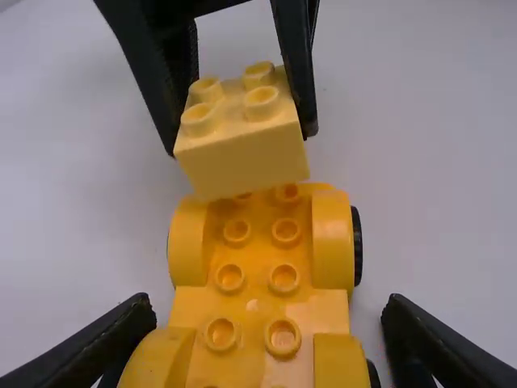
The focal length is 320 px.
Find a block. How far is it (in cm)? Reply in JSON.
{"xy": [241, 158], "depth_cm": 8.2}
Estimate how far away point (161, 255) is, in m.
0.128
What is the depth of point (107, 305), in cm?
11.5
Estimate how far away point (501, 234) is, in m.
0.116
